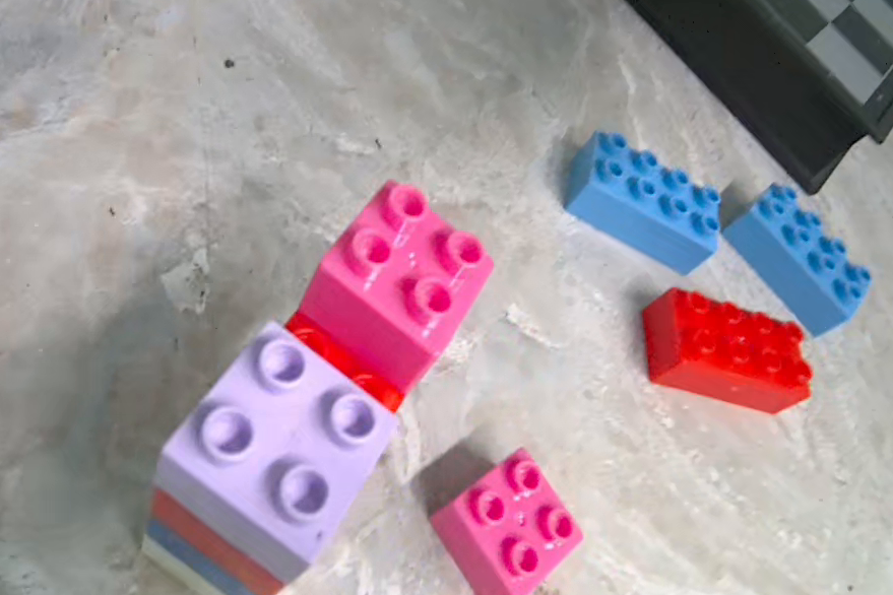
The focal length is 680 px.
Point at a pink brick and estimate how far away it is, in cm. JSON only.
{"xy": [404, 271], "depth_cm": 14.8}
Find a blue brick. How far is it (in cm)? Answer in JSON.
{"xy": [628, 195], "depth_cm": 28.1}
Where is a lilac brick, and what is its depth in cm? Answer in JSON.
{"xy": [269, 457], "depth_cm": 12.0}
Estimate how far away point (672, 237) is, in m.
0.288
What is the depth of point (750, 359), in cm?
26.3
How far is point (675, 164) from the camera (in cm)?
33.6
